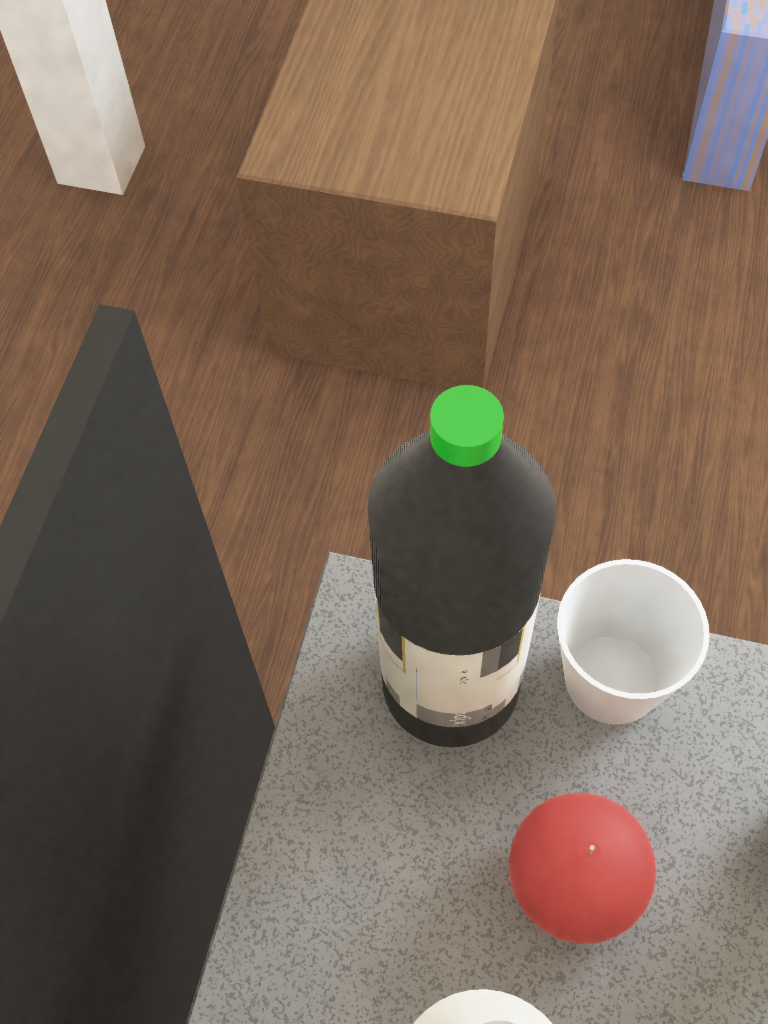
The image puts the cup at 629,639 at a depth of 77.6 cm.
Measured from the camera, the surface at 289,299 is 176.0 cm away.
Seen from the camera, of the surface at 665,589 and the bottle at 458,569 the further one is the surface at 665,589.
